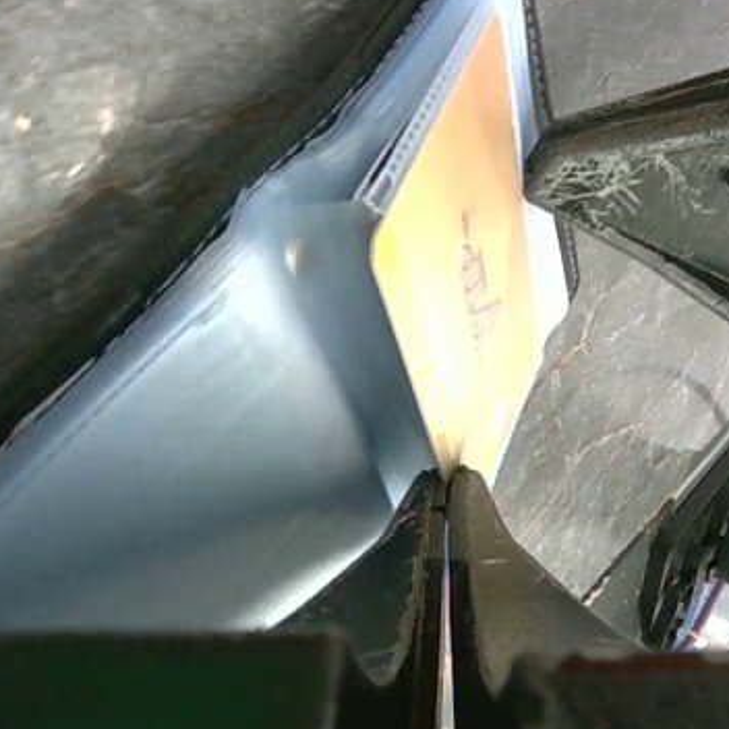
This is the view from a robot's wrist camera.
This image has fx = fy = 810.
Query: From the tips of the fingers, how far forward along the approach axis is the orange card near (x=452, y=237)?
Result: 0.019 metres.
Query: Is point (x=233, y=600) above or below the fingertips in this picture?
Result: Below.
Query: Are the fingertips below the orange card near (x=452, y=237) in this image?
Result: Yes.
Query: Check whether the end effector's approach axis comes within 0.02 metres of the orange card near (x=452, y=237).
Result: No.
